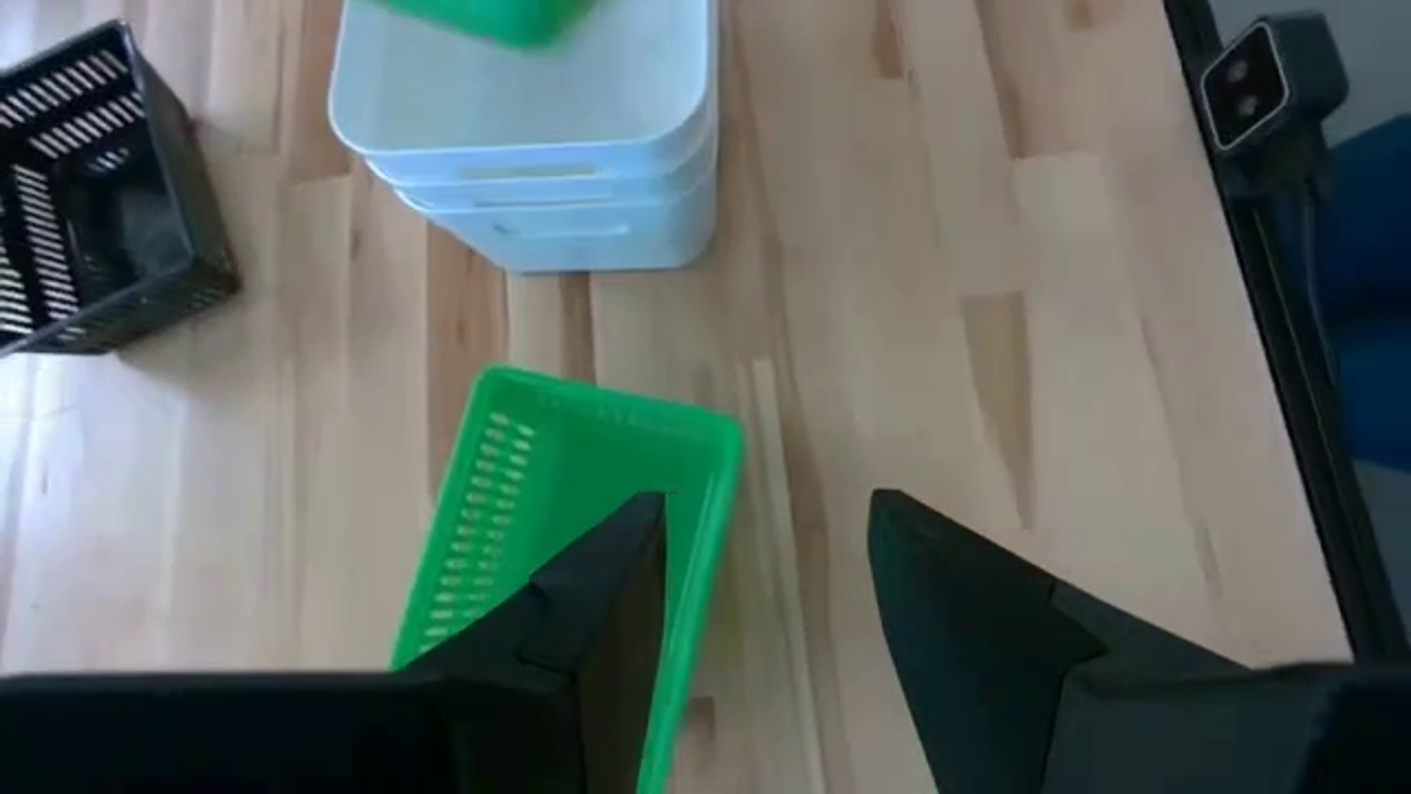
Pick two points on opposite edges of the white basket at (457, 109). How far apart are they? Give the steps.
Real size ≈ 14.0 cm
Edges: (331, 92), (713, 92)
Apparent size = 713 - 331 = 382 px
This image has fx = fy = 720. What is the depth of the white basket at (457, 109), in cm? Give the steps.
Distance = focal length · real size / apparent size = 720 · 14.0 / 382 = 26.4 cm
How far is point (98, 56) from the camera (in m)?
0.369
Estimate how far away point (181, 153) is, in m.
0.373
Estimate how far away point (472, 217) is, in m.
0.296
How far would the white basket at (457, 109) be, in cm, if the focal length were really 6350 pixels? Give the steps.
Distance = focal length · real size / apparent size = 6350 · 14.0 / 382 = 232.7 cm
